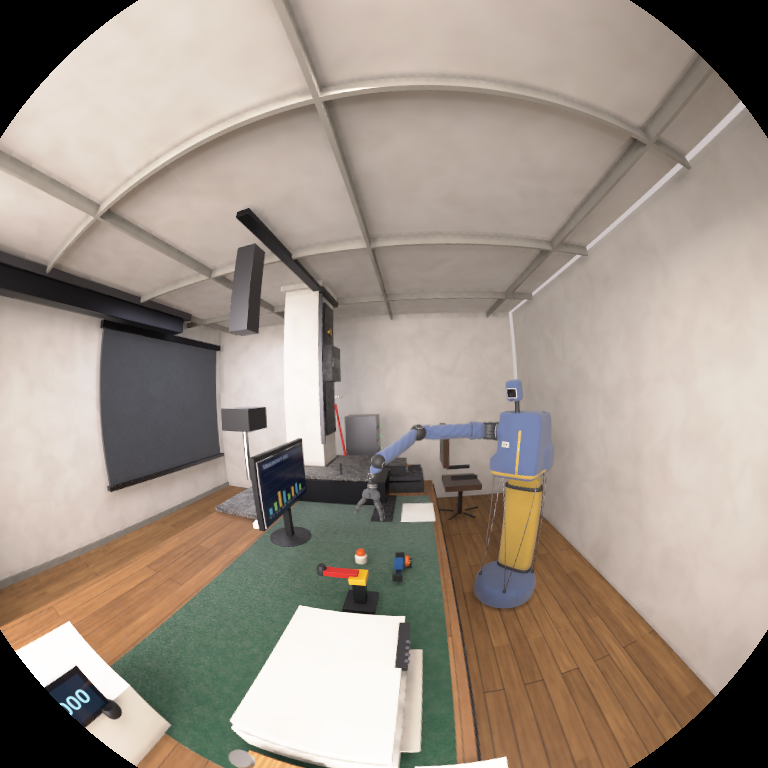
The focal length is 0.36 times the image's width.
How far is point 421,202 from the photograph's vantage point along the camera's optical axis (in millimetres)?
1556

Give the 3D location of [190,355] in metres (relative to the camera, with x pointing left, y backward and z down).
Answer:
(3.274, -3.838, -0.482)

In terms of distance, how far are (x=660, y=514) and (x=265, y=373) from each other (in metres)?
5.554

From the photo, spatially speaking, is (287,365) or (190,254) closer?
(190,254)

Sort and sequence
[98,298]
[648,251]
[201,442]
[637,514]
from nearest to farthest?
[648,251], [637,514], [98,298], [201,442]

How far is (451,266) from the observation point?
2.588 meters

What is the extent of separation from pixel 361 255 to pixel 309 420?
178.0 cm

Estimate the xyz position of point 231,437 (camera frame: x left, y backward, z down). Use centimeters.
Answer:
(295.9, -470.4, 103.8)

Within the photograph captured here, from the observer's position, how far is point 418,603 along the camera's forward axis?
3.451 feet

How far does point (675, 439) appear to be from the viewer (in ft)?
3.470

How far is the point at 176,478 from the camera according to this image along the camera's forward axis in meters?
3.334

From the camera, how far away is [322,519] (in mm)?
2078

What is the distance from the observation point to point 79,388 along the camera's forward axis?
5.780 ft

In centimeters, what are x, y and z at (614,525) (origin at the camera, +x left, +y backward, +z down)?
(-202.8, -158.2, 124.5)

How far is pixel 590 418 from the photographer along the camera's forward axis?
218.8cm

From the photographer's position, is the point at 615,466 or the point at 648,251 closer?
the point at 648,251

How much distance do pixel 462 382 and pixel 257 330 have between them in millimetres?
3370

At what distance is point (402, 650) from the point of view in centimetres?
58.9

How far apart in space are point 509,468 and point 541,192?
190.3cm

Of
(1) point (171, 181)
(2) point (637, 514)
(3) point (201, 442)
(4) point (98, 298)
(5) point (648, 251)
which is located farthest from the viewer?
(3) point (201, 442)

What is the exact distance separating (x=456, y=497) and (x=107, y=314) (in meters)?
5.572

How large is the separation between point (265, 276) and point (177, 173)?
167.8 centimetres
